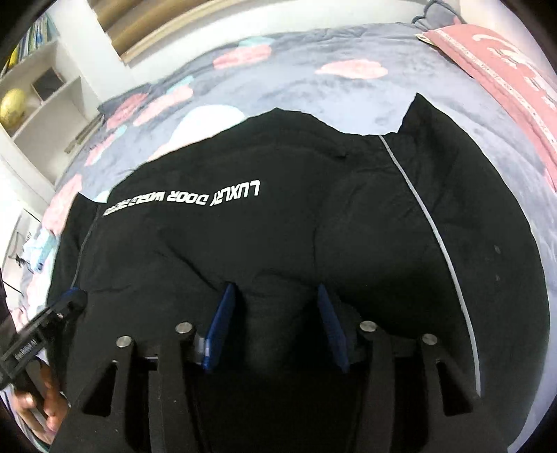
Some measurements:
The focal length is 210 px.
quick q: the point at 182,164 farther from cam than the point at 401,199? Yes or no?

yes

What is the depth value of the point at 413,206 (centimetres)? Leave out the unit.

10.7

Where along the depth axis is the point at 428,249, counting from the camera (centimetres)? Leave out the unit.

9.2

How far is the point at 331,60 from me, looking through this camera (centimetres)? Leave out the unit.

39.5

